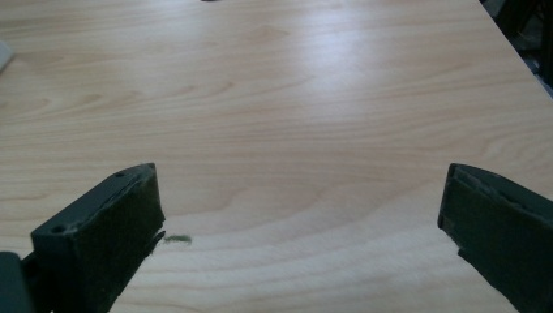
From where the picture was taken, the spot at pixel <496, 115> is about 17.9 centimeters away.
The front-to-back separation from the spot at pixel <395, 294> back to the spot at pixel <300, 74> is 9.1 centimeters.
Checking the spot at pixel <198, 270> against the spot at pixel <235, 106>, the one with less depth is the spot at pixel <198, 270>.
